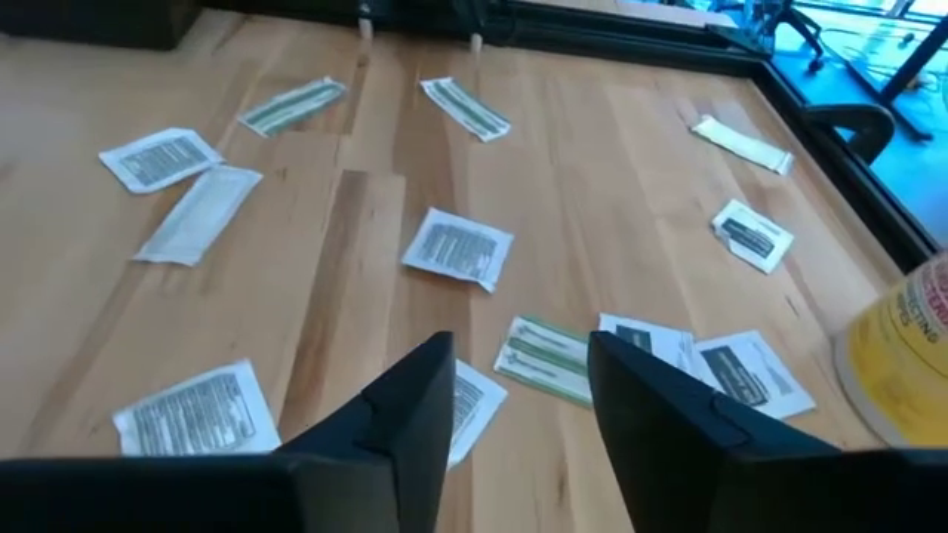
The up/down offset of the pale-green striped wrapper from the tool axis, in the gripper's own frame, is 80 mm down.
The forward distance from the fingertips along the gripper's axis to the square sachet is 190 mm.
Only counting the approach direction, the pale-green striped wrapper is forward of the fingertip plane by 130 mm.
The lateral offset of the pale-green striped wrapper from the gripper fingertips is 22 mm to the right.
